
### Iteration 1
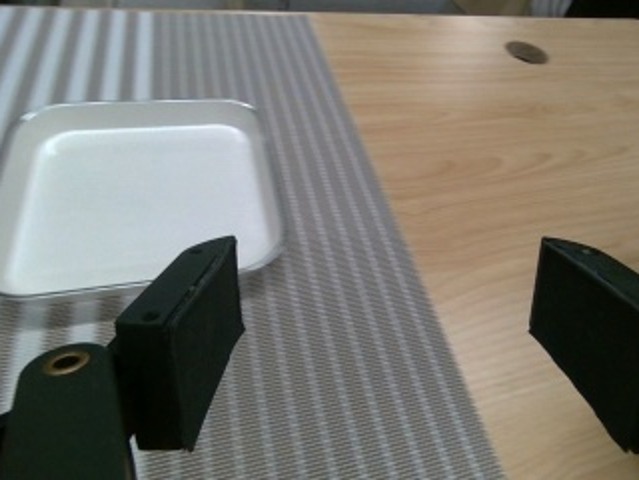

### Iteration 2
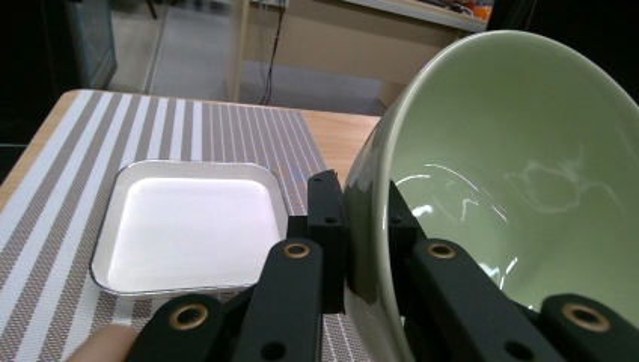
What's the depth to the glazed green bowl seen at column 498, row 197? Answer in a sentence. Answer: The depth is 12.7 cm.
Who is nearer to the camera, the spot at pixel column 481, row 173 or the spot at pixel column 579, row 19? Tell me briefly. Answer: Looks like the spot at pixel column 481, row 173.
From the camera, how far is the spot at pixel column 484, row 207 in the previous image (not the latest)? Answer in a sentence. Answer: Its depth is about 29.7 cm.
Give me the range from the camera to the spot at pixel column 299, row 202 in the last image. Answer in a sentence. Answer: The camera is 35.2 cm from the spot at pixel column 299, row 202 in the last image.
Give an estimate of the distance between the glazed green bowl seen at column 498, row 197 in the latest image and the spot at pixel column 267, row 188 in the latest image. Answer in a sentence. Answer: I'd say 25.4 cm.
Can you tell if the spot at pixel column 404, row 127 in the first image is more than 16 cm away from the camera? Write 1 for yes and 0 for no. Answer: 1
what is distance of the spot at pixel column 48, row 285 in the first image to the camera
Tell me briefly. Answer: Close to 22.8 cm.
